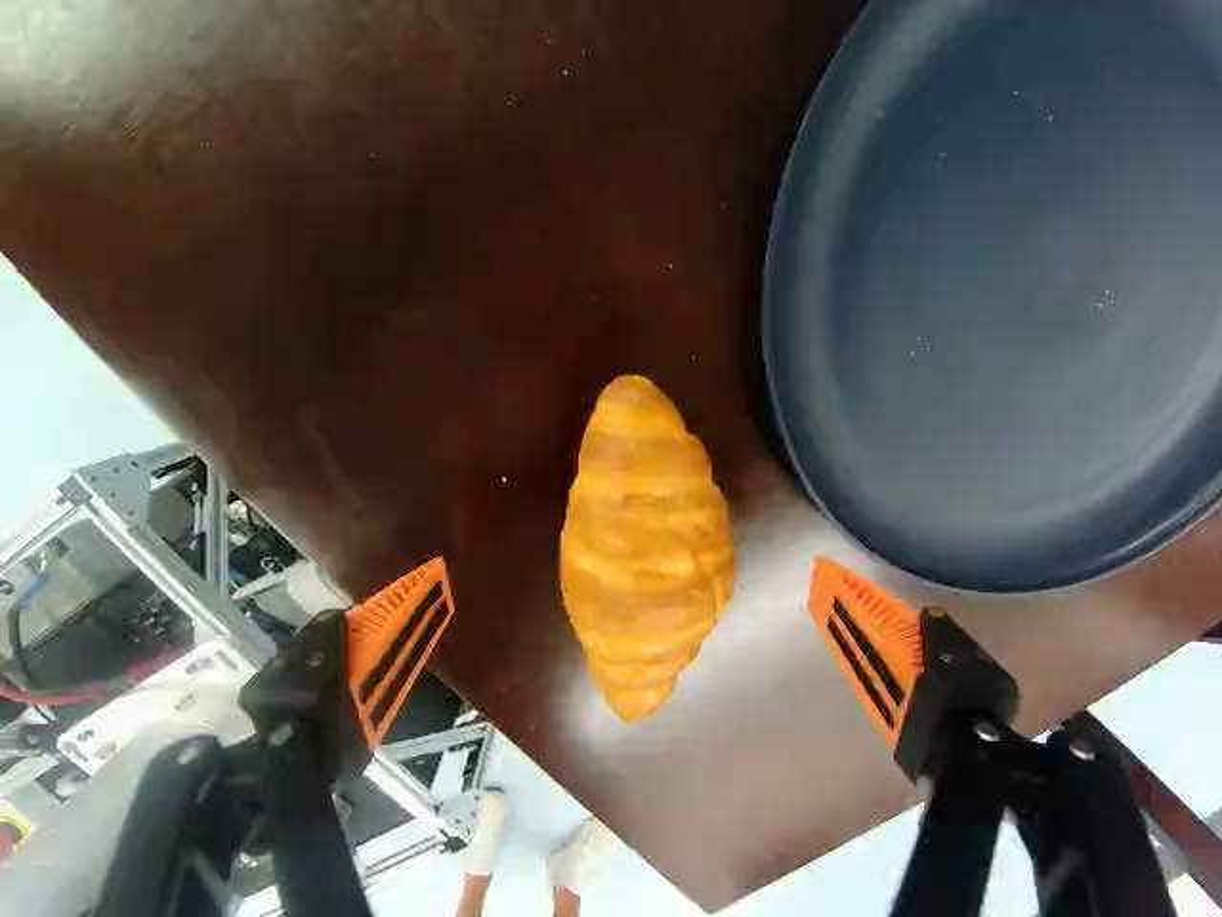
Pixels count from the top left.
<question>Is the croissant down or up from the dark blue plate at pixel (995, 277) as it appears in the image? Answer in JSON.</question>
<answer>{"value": "down"}</answer>
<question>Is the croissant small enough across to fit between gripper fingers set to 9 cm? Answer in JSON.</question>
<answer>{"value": true}</answer>
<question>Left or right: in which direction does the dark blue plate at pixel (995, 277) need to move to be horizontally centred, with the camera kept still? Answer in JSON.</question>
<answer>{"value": "left"}</answer>
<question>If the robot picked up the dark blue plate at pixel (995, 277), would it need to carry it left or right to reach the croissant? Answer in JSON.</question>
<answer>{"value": "left"}</answer>
